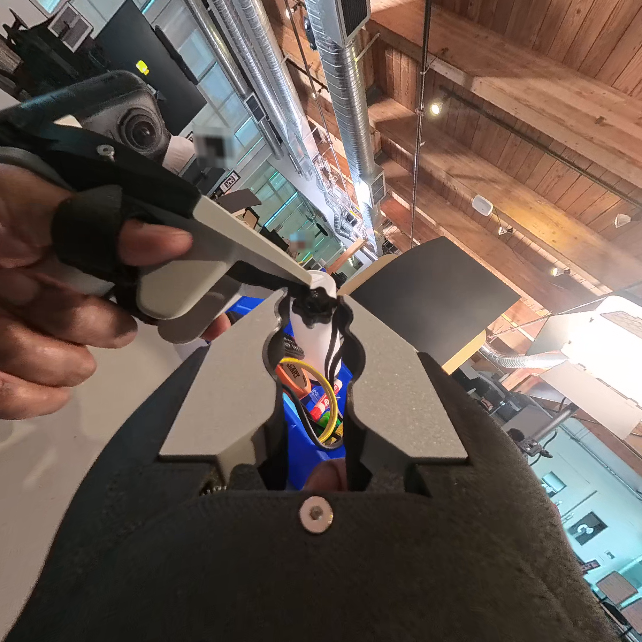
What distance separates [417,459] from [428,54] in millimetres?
3471

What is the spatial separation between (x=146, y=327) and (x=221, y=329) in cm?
17.5

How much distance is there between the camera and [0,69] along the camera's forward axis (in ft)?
9.34

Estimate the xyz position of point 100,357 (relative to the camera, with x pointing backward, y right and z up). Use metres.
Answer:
(-0.213, -0.170, -0.028)

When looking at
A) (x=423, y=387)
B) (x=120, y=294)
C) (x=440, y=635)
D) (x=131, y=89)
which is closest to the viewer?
(x=440, y=635)

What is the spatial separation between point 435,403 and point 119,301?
151mm

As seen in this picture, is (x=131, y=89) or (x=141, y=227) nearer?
(x=141, y=227)

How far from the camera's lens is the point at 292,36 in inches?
166.93

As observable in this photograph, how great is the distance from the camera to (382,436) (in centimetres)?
6.8

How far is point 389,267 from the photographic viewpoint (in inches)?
30.24

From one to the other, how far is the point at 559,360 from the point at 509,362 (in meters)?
1.27

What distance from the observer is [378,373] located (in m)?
0.09

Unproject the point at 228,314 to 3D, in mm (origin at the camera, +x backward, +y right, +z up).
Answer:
(-296, -98, 7)

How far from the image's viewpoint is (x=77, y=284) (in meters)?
0.12

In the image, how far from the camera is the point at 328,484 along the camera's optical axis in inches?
4.53

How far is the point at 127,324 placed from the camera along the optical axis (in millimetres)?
139

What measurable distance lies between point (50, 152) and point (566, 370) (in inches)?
35.00

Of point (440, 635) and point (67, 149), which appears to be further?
point (67, 149)

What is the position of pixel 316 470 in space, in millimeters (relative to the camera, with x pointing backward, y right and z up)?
(-124, -2, -66)

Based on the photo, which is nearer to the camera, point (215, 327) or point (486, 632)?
point (486, 632)

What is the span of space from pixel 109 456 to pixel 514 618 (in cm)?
7.8

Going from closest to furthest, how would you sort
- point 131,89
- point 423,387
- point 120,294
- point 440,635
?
1. point 440,635
2. point 423,387
3. point 120,294
4. point 131,89

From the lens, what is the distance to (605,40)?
1.85 metres
